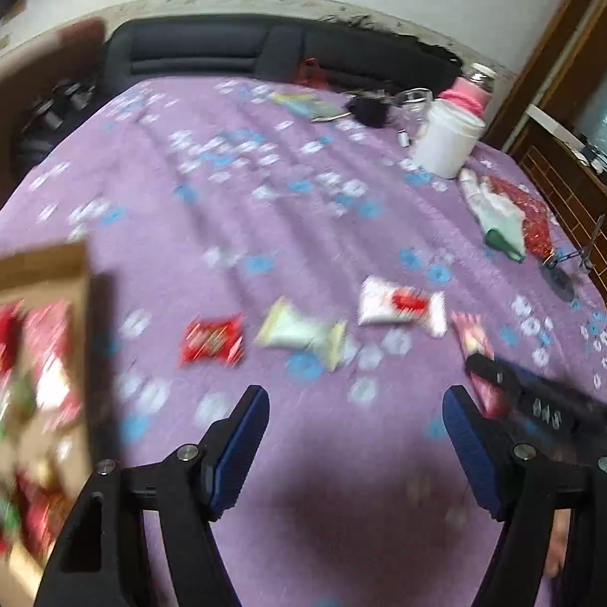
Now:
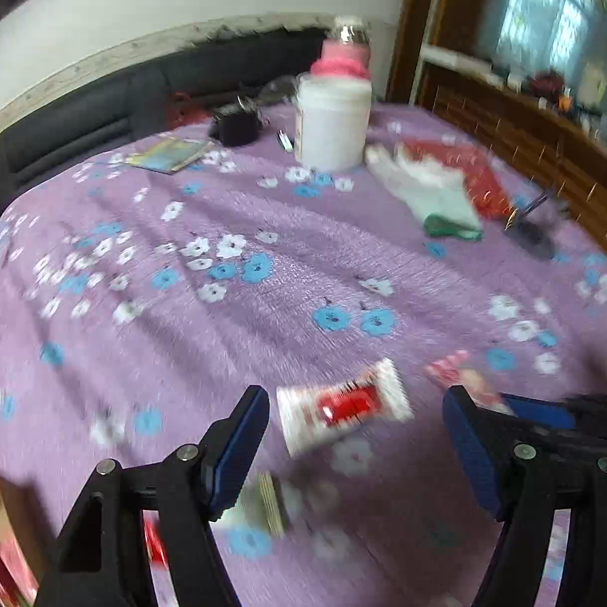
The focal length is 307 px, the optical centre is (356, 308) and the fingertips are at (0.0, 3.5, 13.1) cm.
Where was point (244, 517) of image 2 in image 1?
[312, 343]
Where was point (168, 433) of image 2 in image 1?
[273, 278]
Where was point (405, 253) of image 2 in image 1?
[468, 243]
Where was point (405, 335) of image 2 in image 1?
[453, 289]
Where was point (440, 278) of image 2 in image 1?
[486, 268]
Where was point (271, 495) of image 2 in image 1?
[338, 339]
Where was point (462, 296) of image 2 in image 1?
[497, 286]
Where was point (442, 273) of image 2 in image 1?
[488, 266]
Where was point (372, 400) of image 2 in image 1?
[426, 307]
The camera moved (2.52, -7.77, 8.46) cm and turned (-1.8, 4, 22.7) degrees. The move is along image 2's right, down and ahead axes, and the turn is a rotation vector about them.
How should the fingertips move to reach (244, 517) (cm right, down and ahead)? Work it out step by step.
Match in image 1: (312, 343)
Lens distortion: too large to triangulate
Depth by eye ≈ 11.7 cm
Right of the camera ≈ -5.5 cm
Down from the camera ≈ 10.2 cm
From the fingertips = (right, down, depth) − fingertips = (-5.5, 10.2, 11.7) − (0.0, 3.5, 13.1) = (-5.5, 6.7, -1.4) cm
Would the fingertips close on that exact spot? no
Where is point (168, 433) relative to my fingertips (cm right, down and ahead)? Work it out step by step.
Match in image 1: (273, 278)
Lens distortion: too large to triangulate
Depth by eye ≈ 14.6 cm
Right of the camera ≈ -11.1 cm
Down from the camera ≈ 7.4 cm
From the fingertips = (right, down, depth) − fingertips = (-11.1, 7.4, 14.6) − (0.0, 3.5, 13.1) = (-11.1, 3.9, 1.5) cm
Would the fingertips close on that exact spot? no
